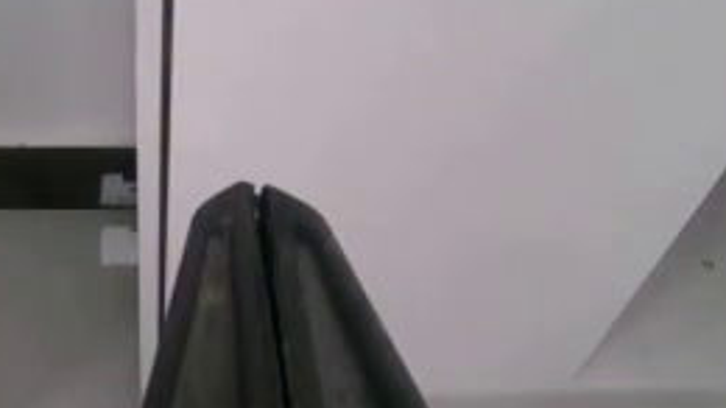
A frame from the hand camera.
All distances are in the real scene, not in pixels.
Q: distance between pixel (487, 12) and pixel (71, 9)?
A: They're about 341 mm apart.
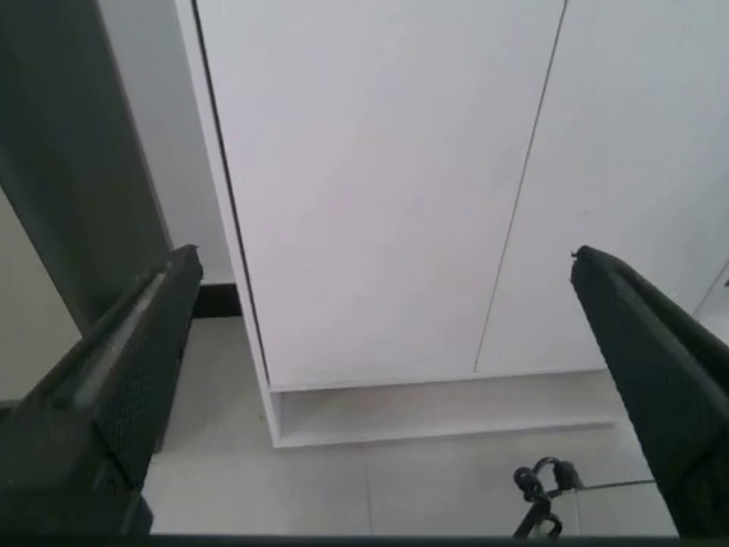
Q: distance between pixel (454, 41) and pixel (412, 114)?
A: They're about 51 mm apart.
